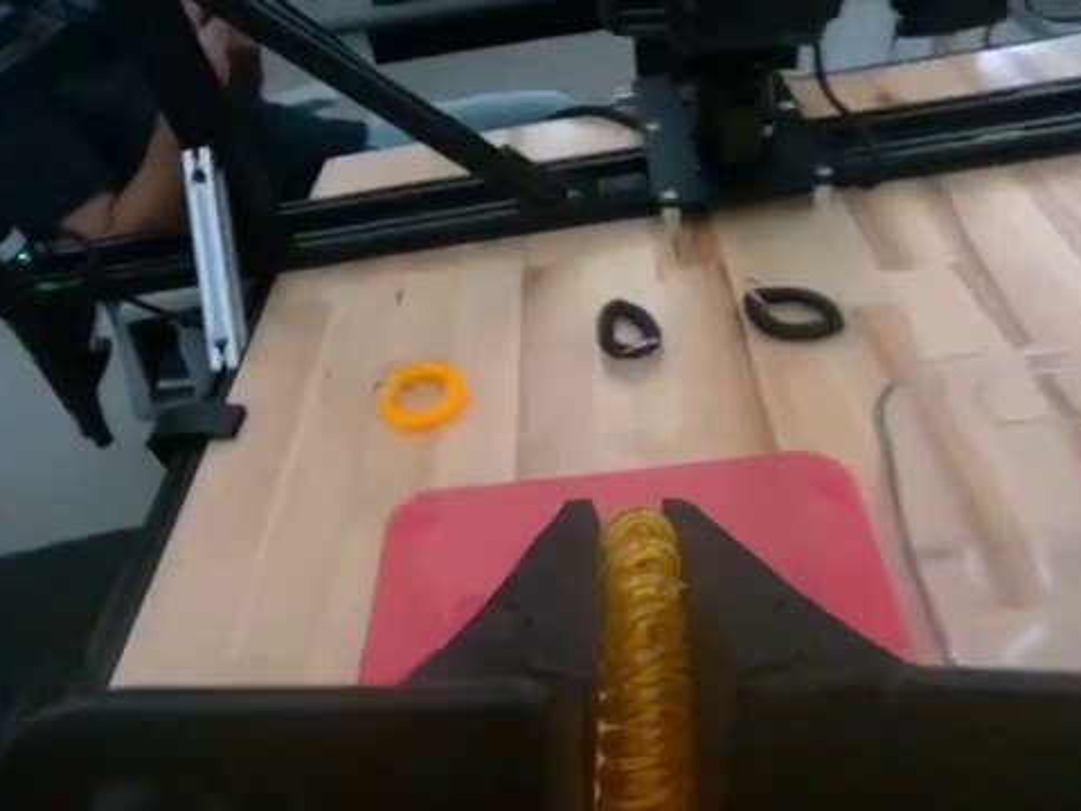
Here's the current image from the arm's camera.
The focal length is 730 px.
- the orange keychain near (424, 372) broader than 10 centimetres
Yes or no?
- no
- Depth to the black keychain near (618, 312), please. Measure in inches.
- Roughly 18.2 inches.
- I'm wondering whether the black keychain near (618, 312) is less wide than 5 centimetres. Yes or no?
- yes
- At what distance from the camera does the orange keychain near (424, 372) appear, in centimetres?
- Approximately 45.8 centimetres.
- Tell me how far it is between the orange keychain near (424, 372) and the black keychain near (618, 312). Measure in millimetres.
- Around 128 millimetres.
